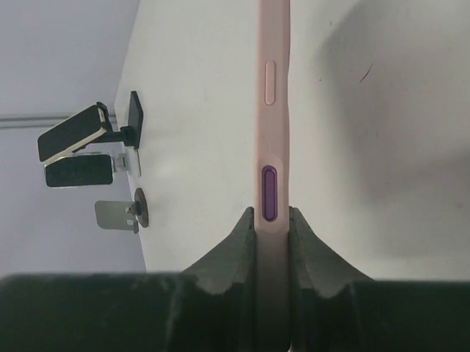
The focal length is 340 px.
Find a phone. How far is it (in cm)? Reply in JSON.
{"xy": [271, 216], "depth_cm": 11.0}
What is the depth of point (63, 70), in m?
0.719
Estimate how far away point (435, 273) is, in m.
0.180
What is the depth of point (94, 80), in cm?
78.9
